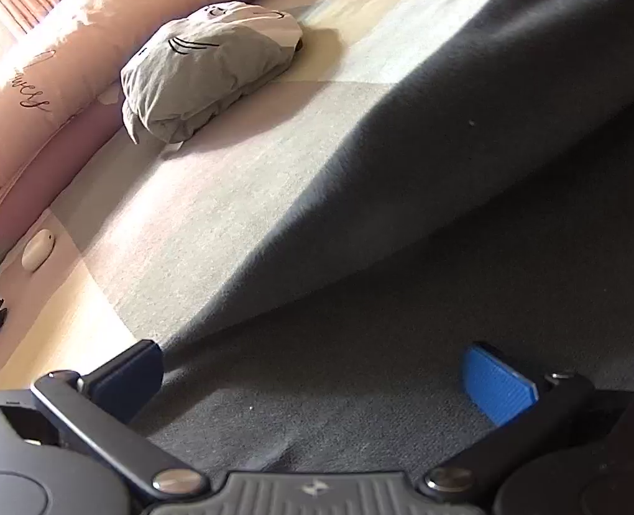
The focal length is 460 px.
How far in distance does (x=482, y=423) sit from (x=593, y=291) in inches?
2.36

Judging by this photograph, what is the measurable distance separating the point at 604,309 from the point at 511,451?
0.10 m

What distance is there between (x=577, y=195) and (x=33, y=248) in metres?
0.53

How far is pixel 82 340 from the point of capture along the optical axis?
1.016 ft

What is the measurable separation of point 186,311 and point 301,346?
3.82 inches

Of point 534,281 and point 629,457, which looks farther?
point 534,281

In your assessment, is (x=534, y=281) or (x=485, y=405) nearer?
(x=485, y=405)

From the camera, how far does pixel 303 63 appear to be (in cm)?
41.2

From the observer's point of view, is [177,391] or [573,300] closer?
[573,300]

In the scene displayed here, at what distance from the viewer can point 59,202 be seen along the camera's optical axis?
0.57 metres

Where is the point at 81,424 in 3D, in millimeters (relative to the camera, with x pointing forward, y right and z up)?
(73, -43, -31)

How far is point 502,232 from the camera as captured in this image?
17.4 cm

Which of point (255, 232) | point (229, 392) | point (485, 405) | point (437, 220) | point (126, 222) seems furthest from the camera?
point (126, 222)

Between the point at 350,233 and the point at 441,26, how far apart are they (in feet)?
0.85

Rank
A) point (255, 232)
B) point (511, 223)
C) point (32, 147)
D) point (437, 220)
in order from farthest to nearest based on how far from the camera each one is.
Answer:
point (32, 147), point (255, 232), point (511, 223), point (437, 220)

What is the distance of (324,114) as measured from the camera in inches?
12.85

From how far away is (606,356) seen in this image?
12.5 cm

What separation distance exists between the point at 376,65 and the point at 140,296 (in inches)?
9.66

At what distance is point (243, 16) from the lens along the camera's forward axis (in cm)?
42.7

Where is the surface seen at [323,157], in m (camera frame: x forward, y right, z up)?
(0.289, 0.004, 0.063)

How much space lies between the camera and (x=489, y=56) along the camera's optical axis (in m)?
0.12

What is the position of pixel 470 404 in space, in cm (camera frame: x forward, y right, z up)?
(14.3, 5.1, -4.9)

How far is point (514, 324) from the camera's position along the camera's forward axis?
0.15 metres
